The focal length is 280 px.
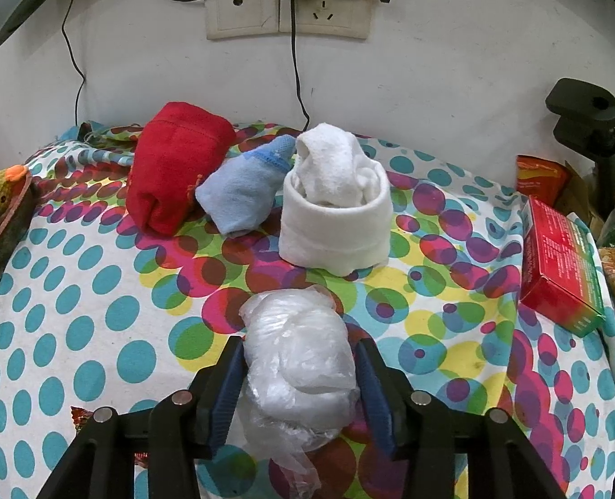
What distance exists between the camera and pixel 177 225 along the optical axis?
170 millimetres

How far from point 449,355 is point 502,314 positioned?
3.6cm

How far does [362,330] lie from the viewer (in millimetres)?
130

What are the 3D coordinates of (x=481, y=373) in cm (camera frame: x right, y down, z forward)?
(7.4, 5.0, 9.1)

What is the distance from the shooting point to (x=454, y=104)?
8.70 inches

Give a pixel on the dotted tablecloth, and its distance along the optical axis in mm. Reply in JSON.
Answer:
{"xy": [76, 306], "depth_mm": 129}

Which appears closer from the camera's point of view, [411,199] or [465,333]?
[465,333]

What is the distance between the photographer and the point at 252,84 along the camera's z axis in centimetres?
26.1

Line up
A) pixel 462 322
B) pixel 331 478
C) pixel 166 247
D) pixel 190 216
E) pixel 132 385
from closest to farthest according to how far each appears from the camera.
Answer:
1. pixel 331 478
2. pixel 132 385
3. pixel 462 322
4. pixel 166 247
5. pixel 190 216

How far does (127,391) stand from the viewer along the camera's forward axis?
3.92 inches

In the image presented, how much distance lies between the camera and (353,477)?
80mm

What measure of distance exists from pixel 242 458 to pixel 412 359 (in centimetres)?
8.9

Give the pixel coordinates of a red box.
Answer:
[561, 266]

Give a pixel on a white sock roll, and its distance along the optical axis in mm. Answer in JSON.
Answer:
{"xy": [337, 213], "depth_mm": 118}

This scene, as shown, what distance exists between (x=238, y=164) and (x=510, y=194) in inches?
10.58

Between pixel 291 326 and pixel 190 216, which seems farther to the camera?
pixel 190 216

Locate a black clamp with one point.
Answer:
(589, 114)

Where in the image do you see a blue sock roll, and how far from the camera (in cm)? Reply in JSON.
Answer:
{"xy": [242, 190], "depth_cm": 14.8}

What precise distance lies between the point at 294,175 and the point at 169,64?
0.277 m

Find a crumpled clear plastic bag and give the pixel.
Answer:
[296, 356]

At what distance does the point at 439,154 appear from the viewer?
0.262 metres

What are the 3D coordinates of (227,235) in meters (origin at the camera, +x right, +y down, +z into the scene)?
(-0.047, -0.009, 0.158)

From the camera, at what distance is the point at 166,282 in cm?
14.7
